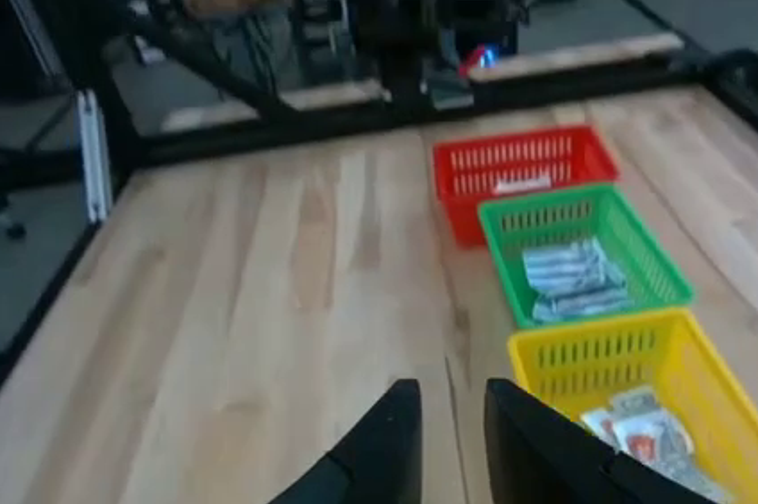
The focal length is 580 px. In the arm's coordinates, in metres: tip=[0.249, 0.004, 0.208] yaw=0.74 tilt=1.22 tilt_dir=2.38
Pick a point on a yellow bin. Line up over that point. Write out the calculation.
Yellow bin: pixel (585, 360)
Spot straight below the gripper: below the picture
Error right in the picture ≈ 0.064 m
Error up in the picture ≈ 0.190 m
Picture right, in the arm's axes = (cos(yaw), sin(yaw)) = (cos(0.74), sin(0.74)) = (0.738, 0.674)
Picture up, in the arm's axes = (-sin(yaw), cos(yaw)) = (-0.674, 0.738)
Move = error right × picture right + error up × picture up = 0.064 × (0.738, 0.674) + 0.190 × (-0.674, 0.738) = (-0.081, 0.183) m
Target = tip + move = (0.249, 0.004) + (-0.081, 0.183) = (0.168, 0.187) m
Distance to move = √((-0.081)² + 0.183²) = 0.200 m
Lined up before the move (within 0.02 m)? 0.200 ≥ 0.02, so no
